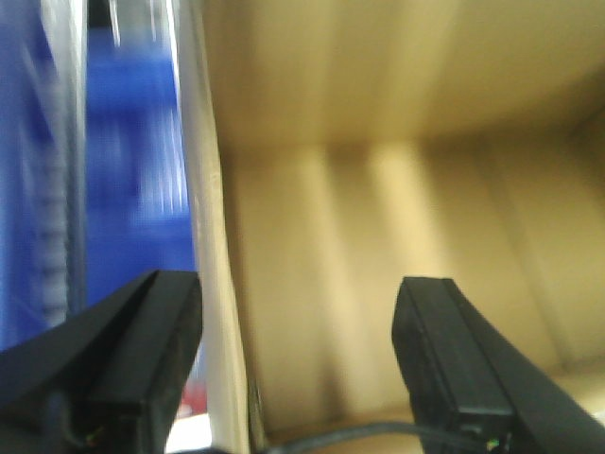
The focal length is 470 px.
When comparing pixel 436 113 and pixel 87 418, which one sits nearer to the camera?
pixel 87 418

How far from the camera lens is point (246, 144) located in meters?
0.42

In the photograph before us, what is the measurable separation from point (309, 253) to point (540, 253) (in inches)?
8.43

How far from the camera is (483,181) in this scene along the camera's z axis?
0.46 meters

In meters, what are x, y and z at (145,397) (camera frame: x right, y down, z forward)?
(-0.024, 0.031, 0.076)

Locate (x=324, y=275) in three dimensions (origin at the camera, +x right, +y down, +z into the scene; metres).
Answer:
(0.028, 0.060, 0.399)

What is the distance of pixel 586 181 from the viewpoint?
472 mm

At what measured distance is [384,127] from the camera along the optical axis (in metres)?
0.43

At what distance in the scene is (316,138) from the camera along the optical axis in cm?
42.8

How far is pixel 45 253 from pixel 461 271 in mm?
377

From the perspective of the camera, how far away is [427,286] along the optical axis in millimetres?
111

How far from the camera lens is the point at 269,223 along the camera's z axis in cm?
41.5

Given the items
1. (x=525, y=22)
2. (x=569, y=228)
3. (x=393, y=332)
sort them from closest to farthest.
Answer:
(x=393, y=332), (x=525, y=22), (x=569, y=228)

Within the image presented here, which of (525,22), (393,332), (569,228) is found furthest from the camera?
(569,228)

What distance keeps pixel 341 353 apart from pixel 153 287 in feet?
0.95

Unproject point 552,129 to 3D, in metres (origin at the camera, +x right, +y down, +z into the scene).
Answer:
(0.269, -0.079, 0.485)

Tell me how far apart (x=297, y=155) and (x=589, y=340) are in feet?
0.98

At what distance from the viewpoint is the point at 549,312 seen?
0.41 meters

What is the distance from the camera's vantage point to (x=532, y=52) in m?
0.37

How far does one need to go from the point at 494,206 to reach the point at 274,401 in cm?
27.4

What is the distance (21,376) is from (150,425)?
0.02 metres

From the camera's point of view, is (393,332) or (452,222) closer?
(393,332)

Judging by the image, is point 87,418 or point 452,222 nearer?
point 87,418
